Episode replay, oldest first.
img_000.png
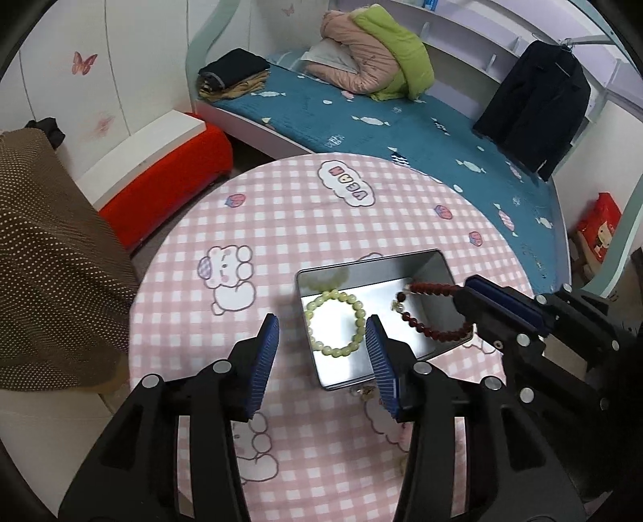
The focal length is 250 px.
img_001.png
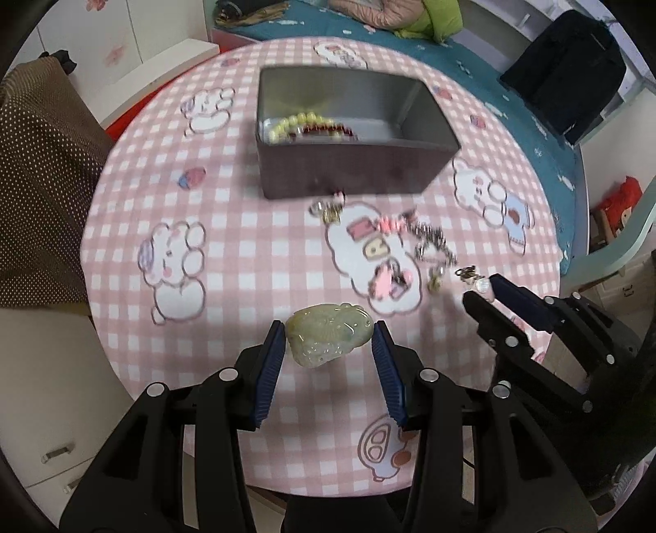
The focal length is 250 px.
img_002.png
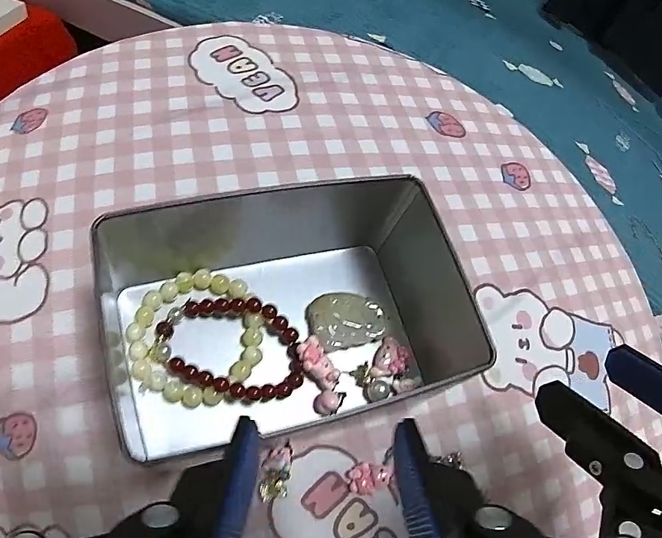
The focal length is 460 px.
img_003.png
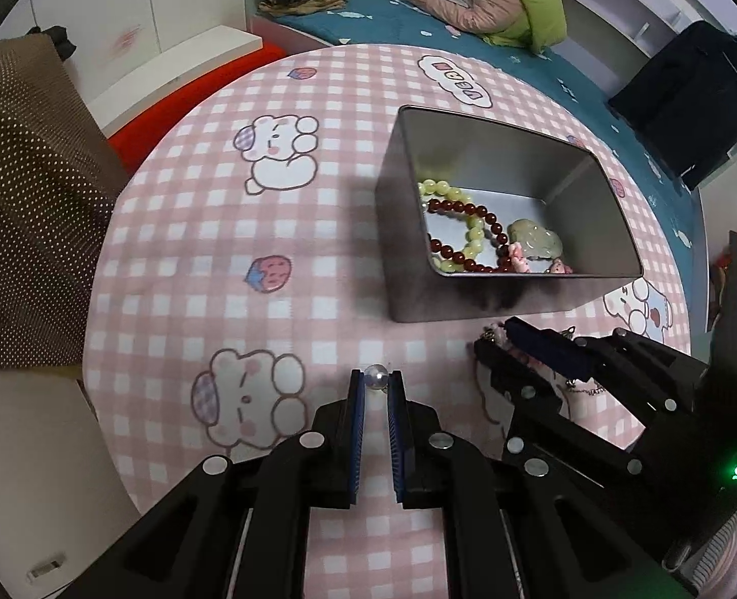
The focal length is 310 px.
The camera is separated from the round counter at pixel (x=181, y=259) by 16.0 cm.
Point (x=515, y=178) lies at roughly 19.2 cm from the camera.
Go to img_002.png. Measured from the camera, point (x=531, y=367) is 25.5 cm away.
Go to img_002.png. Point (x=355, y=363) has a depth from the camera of 22.7 cm.
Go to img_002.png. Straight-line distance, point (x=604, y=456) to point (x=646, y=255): 84.5 cm.
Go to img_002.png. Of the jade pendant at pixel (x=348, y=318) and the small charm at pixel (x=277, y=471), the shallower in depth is the small charm.
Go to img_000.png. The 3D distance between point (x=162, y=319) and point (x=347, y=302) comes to 19.6 cm.
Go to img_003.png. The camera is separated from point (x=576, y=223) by 18.3 cm.
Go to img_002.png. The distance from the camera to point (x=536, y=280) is 28.7 cm.
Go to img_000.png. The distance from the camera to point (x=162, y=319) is 21.2 cm.
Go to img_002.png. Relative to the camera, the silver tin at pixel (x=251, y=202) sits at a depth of 18.5 cm.
